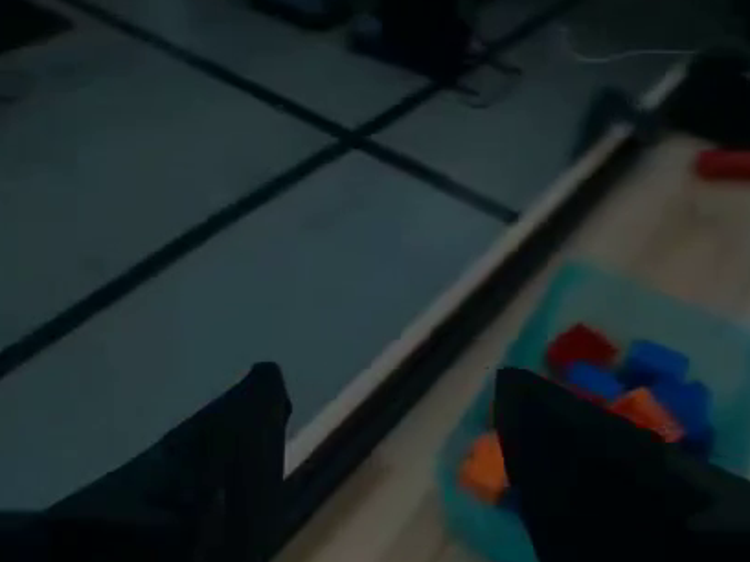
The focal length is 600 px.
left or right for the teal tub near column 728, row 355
right

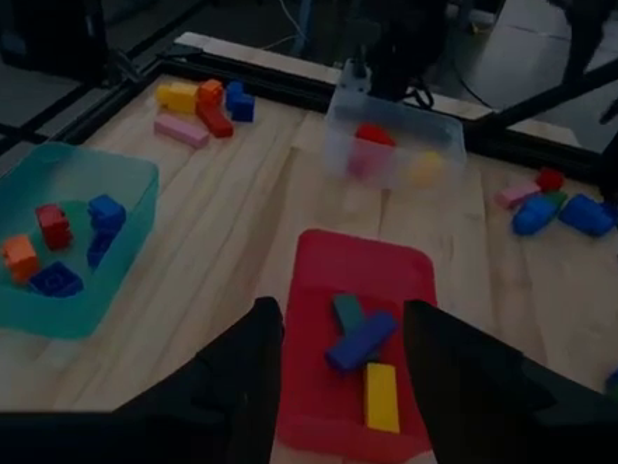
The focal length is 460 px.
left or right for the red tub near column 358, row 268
right

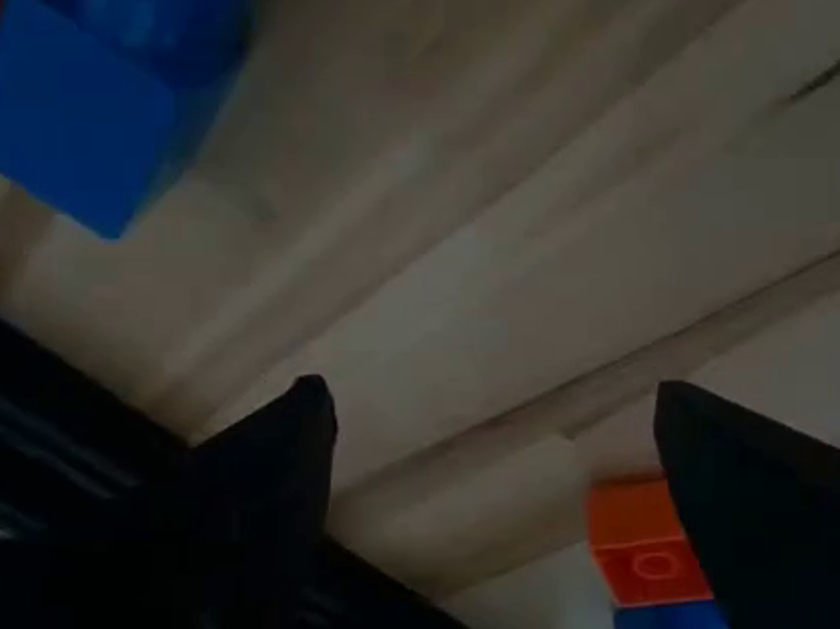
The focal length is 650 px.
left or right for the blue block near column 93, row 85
left

